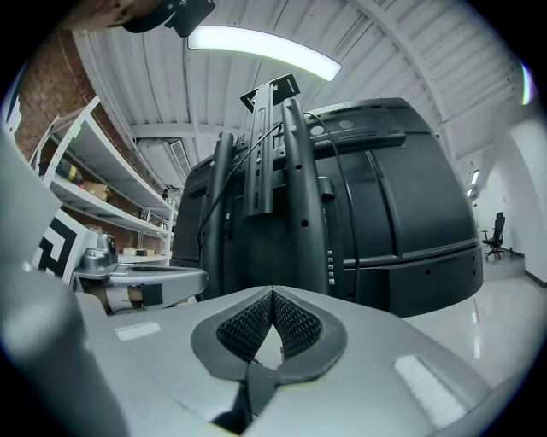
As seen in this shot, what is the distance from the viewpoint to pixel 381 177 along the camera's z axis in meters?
0.248

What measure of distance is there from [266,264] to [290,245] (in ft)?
0.236

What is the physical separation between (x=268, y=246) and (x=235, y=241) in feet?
0.357

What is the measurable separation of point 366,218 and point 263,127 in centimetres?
35.9

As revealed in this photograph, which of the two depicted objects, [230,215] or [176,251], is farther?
[176,251]

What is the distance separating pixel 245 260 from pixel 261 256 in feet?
0.166

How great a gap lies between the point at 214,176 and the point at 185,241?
1.326 feet

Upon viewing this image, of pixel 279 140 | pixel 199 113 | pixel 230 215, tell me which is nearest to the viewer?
pixel 279 140

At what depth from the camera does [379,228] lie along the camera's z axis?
23.3 centimetres

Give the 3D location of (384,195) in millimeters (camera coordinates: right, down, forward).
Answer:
(249, -60, 239)

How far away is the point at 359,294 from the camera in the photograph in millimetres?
212

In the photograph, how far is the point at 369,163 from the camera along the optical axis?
26.8cm

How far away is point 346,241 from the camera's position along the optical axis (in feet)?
0.850

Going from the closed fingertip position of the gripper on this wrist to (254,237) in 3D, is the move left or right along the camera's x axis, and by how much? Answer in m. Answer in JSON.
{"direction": "left", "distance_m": 0.044}

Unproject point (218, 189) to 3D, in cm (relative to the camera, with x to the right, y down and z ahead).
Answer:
(-13.3, -7.7, 28.8)

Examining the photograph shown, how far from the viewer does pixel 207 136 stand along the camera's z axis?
1.534 meters

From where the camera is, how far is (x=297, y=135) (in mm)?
208

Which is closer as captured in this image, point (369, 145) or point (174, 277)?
point (174, 277)

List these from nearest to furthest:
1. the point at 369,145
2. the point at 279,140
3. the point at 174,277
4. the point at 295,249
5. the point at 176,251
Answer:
the point at 174,277, the point at 295,249, the point at 369,145, the point at 279,140, the point at 176,251

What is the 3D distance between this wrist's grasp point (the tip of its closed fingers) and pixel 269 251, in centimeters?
18.7

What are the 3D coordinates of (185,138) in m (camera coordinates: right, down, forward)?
(-1.435, -1.344, 1.618)

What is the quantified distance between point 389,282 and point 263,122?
50.2 centimetres

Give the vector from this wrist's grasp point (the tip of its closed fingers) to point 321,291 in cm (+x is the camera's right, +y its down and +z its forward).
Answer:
(6.8, 3.7, 4.5)

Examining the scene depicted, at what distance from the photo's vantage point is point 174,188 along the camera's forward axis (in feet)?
8.521

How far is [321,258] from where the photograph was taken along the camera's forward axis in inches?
6.32

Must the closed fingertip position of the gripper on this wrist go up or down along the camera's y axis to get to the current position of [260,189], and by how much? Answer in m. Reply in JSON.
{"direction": "up", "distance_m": 0.125}
